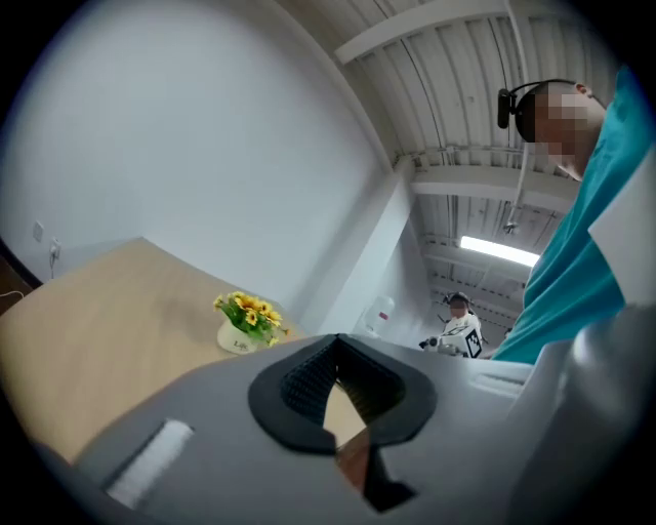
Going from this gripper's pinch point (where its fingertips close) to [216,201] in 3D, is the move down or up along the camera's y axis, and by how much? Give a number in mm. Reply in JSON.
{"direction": "up", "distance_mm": 391}

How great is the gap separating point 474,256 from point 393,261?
6.029 feet

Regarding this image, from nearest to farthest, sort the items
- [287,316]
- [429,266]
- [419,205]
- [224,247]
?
[224,247] → [287,316] → [419,205] → [429,266]

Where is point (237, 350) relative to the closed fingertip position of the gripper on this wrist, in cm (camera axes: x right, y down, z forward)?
(-27.0, 19.7, 25.3)

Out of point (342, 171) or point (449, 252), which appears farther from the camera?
point (449, 252)

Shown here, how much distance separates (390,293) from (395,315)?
72.2 cm

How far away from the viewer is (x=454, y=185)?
130.2cm

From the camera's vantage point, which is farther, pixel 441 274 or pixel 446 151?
pixel 441 274

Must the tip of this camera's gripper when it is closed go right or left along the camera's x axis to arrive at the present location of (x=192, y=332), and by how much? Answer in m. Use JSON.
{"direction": "left", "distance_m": 0.385}

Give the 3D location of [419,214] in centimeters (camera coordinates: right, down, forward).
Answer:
(163.0, -85.4, 253.4)

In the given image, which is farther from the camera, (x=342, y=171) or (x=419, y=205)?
(x=419, y=205)

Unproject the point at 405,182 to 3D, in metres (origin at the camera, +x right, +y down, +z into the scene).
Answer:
(0.870, -0.925, 1.579)

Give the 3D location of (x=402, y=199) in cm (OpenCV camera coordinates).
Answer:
(81.8, -70.8, 160.0)

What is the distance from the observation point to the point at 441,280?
12.980 feet

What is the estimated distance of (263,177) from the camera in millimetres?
861

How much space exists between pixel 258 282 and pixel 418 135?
7.294 ft

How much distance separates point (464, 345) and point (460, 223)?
2.86 m

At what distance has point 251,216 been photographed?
2.885 feet

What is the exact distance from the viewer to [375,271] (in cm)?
153.0

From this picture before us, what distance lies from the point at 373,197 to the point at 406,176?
1.678 ft

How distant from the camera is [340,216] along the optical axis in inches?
54.51

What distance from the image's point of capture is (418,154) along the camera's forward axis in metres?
1.51

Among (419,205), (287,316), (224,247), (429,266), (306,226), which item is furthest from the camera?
(429,266)

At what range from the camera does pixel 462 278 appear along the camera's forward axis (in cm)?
344.0

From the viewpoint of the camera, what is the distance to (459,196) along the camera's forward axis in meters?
1.75

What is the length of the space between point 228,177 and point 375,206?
1.30 meters

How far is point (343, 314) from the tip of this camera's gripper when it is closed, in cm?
132.5
